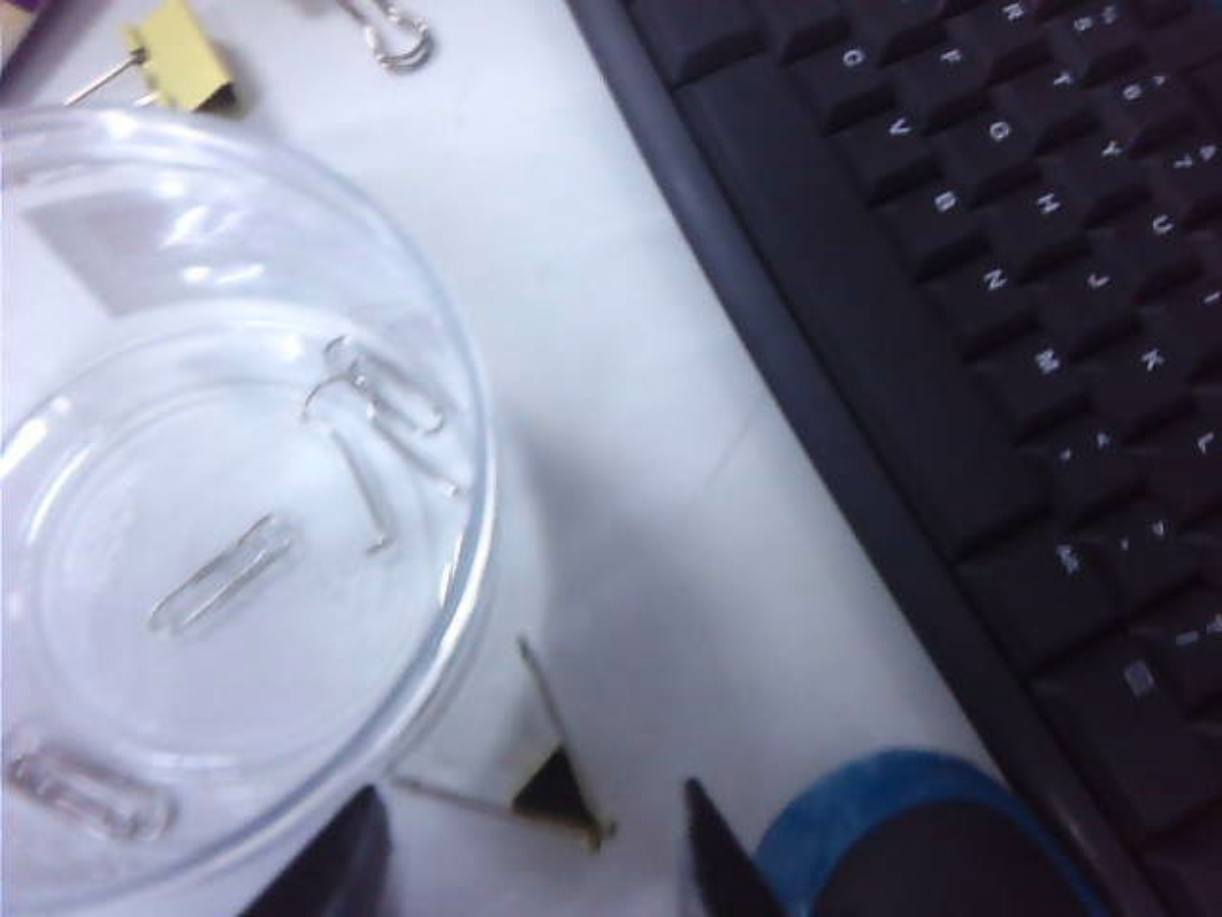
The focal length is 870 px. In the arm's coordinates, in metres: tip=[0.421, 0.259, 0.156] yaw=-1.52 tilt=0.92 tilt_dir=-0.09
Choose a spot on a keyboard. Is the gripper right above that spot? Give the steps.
Keyboard: at (948, 205)
Spot straight below the gripper: (505, 787)
Offset right in the image ≈ 0.082 m
Offset up in the image ≈ 0.115 m
Image right, in the arm's axes = (cos(yaw), sin(yaw)) = (cos(-1.52), sin(-1.52)) = (0.051, -0.999)
Image up, in the arm's axes = (-sin(yaw), cos(yaw)) = (0.999, 0.051)
Move = offset right × image right + offset up × image up = 0.082 × (0.051, -0.999) + 0.115 × (0.999, 0.051) = (0.119, -0.076) m
New position = tip + move = (0.421, 0.259) + (0.119, -0.076) = (0.540, 0.183) m
Distance to move = √(0.119² + (-0.076)²) = 0.141 m
Lined up (within 0.02 m)? 0.141 ≥ 0.02, so no
